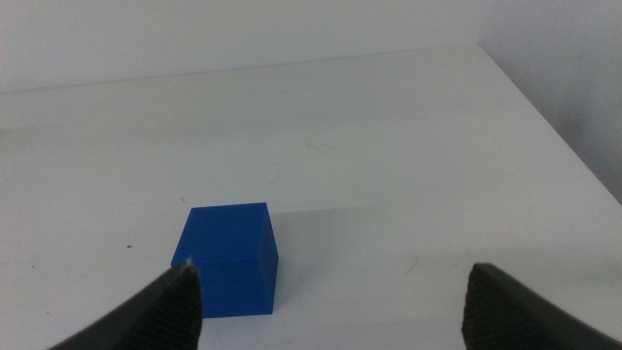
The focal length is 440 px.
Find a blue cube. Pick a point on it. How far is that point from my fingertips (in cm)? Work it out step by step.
Where the fingertips would meet: at (331, 295), depth: about 11.9 cm
Blue cube: at (227, 244), depth: about 25.7 cm
Ahead = object depth - fingertip depth = 25.7 - 11.9 = 13.8 cm
Right of the fingertips: about -5.2 cm
Down from the fingertips: about 0.7 cm
Straight-line distance = sqrt(ahead^2 + right^2 + down^2) = sqrt(13.8^2 + (-5.2)^2 + 0.7^2) = 14.8 cm
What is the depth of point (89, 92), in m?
0.639
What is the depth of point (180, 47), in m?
0.624
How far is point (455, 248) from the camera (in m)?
0.302
